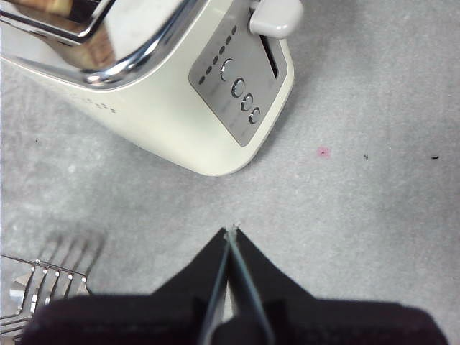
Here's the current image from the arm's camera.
- Looking at the wrist camera feed, what's the up/down separation between the rack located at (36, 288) and the gripper's pointing line?
- Seen from the wrist camera, the rack sits off the gripper axis vertically, at 18.4 cm down.
- Looking at the wrist camera feed, what's the up/down separation between the toaster and the gripper's pointing line?
- Seen from the wrist camera, the toaster sits off the gripper axis vertically, at 3.8 cm up.
- Looking at the wrist camera feed, what's the up/down separation between the lever and the gripper's pointing line?
- Seen from the wrist camera, the lever sits off the gripper axis vertically, at 8.9 cm up.
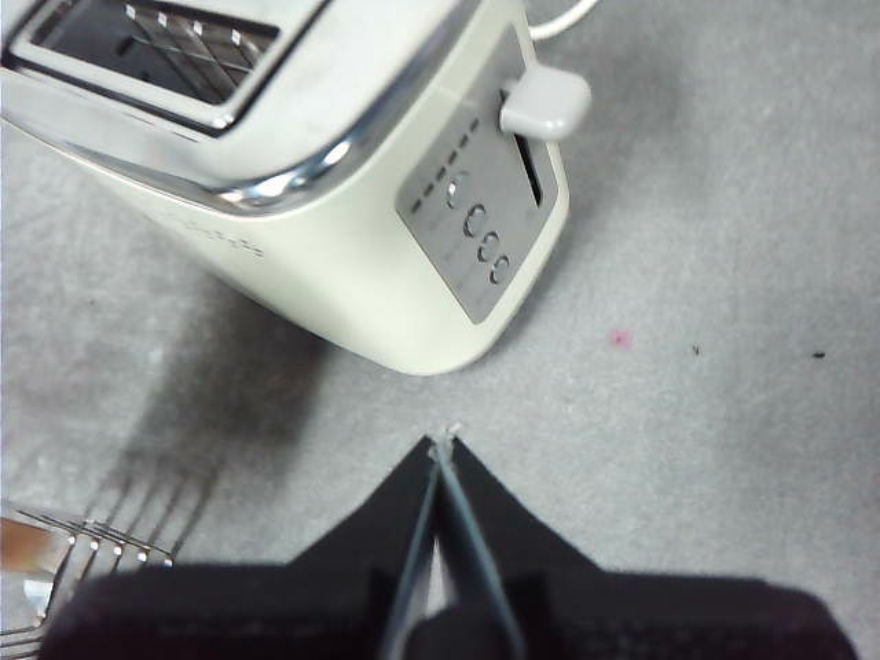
- Looking at the wrist camera feed, what's the up/down separation between the toaster located at (318, 165) and the gripper's pointing line?
- Seen from the wrist camera, the toaster located at (318, 165) sits off the gripper axis vertically, at 5.0 cm up.
